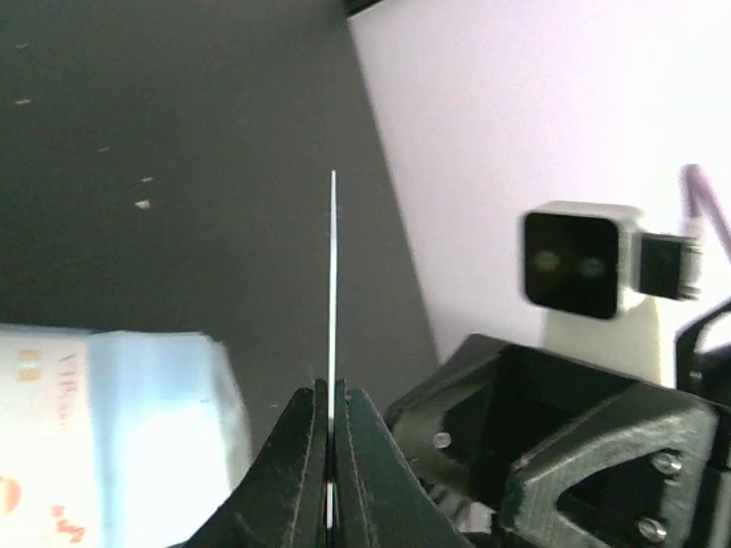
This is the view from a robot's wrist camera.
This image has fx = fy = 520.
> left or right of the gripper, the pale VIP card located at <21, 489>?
Hmm, left.
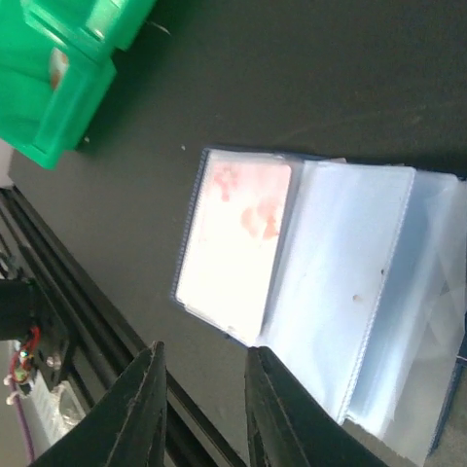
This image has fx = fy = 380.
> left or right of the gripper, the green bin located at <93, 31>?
Hmm, left.
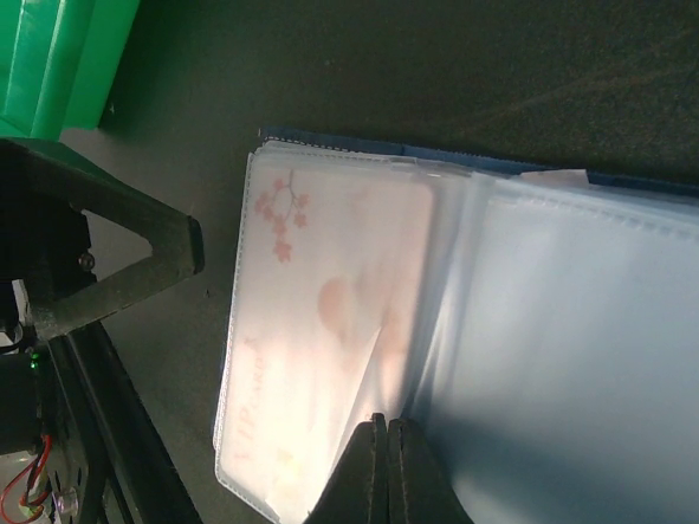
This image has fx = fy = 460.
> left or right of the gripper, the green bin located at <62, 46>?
Hmm, left.
